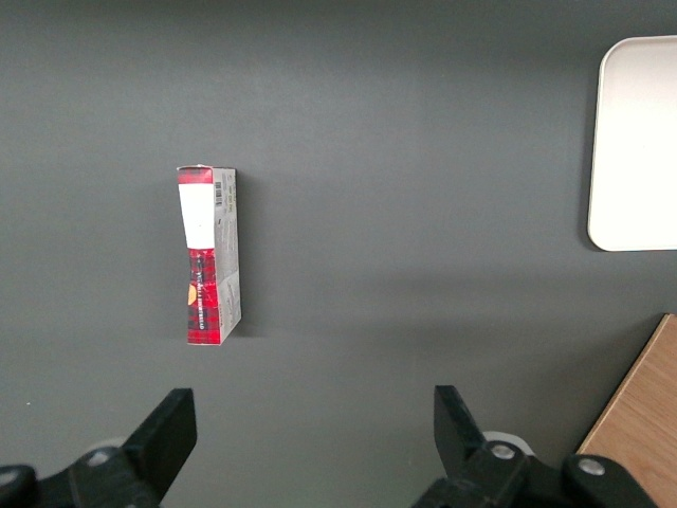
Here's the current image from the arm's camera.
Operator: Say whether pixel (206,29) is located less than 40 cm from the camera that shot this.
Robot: no
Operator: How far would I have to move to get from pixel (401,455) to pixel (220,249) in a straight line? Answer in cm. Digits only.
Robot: 41.0
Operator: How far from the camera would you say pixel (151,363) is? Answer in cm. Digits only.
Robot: 58.5
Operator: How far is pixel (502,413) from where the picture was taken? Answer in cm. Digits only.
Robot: 60.6
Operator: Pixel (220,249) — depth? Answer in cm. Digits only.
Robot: 48.3
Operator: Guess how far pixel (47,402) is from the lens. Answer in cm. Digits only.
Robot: 59.5
